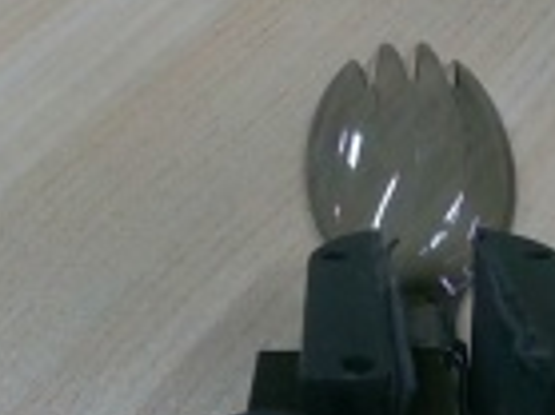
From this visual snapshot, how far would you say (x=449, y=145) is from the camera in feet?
0.388

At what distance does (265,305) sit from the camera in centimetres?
12.1

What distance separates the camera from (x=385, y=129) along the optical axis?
121mm

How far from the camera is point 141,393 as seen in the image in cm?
11.6

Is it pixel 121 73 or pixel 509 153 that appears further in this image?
pixel 121 73

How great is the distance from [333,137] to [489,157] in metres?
0.022

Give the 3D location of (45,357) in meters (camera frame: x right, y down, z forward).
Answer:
(-0.031, 0.020, 0.120)

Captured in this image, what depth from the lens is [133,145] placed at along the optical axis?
0.451 feet

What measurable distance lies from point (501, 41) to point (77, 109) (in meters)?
0.070

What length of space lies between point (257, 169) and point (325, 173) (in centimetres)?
1.8

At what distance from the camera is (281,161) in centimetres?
13.0

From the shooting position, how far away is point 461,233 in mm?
107

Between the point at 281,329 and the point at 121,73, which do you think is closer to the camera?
the point at 281,329

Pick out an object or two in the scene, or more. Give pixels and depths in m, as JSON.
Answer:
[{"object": "spork", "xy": [413, 157], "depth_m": 0.117}]

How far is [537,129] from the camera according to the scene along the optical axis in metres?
0.134

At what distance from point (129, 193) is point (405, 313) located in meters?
0.052

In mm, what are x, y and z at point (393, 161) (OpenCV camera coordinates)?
(16, -6, 117)
